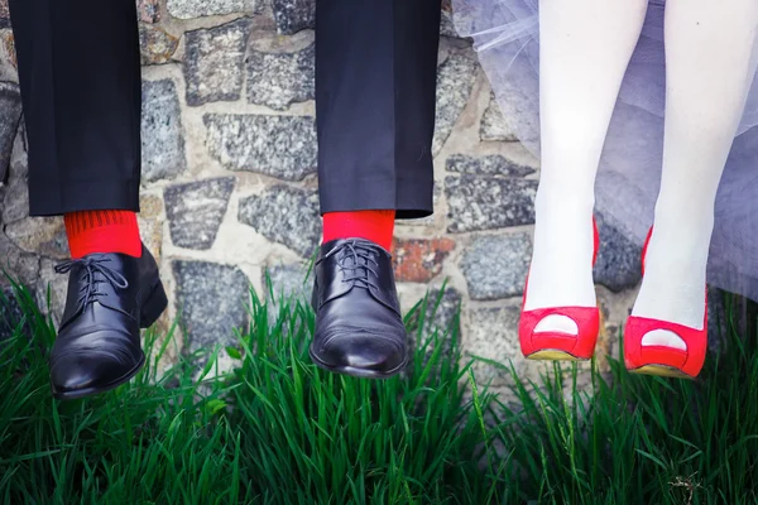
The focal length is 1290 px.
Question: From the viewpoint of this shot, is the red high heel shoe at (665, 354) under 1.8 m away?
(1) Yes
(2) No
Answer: 1

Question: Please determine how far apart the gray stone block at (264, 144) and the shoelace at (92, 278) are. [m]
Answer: 0.4 m

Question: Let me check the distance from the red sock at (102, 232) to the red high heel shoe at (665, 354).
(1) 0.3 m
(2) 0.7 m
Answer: 2

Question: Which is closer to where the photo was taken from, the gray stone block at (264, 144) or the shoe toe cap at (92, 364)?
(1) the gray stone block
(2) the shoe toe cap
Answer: 2

